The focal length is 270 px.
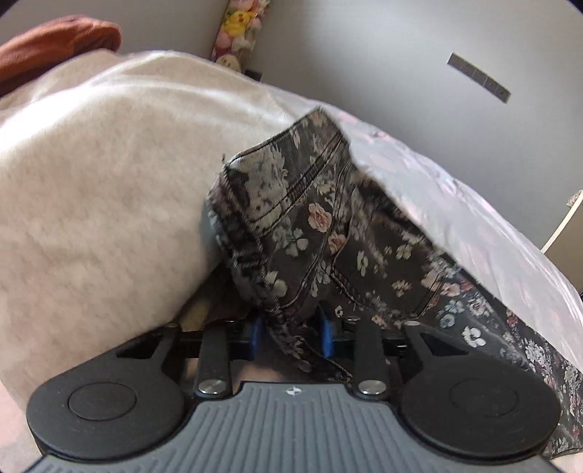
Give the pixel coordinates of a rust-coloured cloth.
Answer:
[55, 40]

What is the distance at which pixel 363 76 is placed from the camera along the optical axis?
1353 millimetres

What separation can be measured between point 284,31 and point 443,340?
1863 mm

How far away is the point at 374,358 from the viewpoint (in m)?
0.073

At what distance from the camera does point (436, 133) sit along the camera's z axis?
1338 millimetres

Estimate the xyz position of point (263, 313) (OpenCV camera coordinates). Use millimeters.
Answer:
(-12, 30, 114)

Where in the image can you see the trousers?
(302, 225)

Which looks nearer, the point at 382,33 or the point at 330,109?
the point at 330,109

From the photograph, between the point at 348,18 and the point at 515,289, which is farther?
the point at 348,18

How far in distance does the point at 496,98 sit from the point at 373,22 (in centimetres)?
83.6

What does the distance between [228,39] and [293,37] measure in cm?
40.6

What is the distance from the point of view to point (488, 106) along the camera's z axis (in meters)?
1.123

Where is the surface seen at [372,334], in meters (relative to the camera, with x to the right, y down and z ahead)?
(0.028, 0.033, 0.089)

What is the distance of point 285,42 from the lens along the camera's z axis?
138.5cm

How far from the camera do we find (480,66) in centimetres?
103.2

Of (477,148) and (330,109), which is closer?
(330,109)

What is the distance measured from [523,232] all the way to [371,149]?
4.804 ft

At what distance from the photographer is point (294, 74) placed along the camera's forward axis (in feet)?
4.892

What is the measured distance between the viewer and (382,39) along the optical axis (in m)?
1.185
